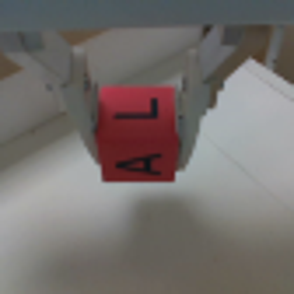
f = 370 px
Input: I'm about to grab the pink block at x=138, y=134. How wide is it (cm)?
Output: Approximately 3.7 centimetres.
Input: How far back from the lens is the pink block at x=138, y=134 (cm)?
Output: Approximately 17.0 centimetres.
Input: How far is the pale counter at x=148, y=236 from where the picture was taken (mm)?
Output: Approximately 224 millimetres.
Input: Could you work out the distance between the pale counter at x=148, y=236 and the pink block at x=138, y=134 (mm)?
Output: Approximately 81 millimetres.
